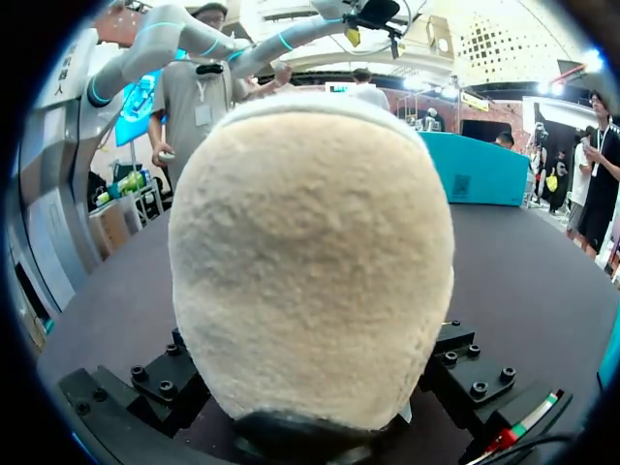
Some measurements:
What is the distance between the camera and point (315, 77)? I need it in meters.
4.96
If you stretched a string from point (435, 160) straight to point (453, 120), how long would it be? I need it in meters.
6.40
How far back from the lens is point (425, 100)? I need it in meters.
4.40
Find the depth of point (150, 226). I need it in meters.
0.32
Range to point (435, 160)? I need it in meters.
0.36
Depth to point (438, 122), please. I need it in meters.
3.75
